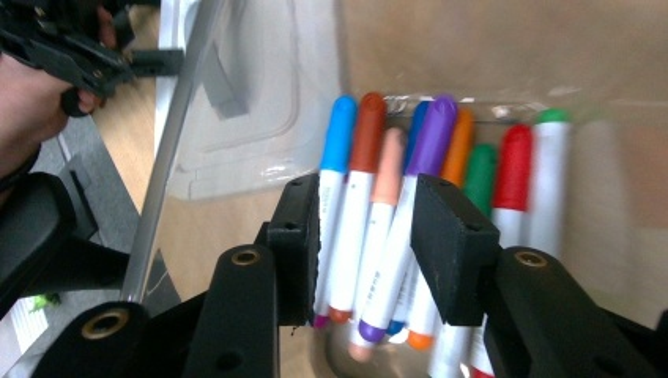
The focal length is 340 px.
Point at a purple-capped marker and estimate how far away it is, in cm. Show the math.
Position in the image: (435, 137)
Edge pixels: (369, 341), (446, 96)
Size in the image = √((446 - 369)² + (341 - 96)²) = 257 px
True size ≈ 13.9 cm
Distance from the camera = focal length · true size / size in the image = 340 · 13.9 / 257 = 18.4 cm
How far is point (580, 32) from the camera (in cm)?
19.6
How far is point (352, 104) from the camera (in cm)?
20.2
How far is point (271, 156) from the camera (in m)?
0.249
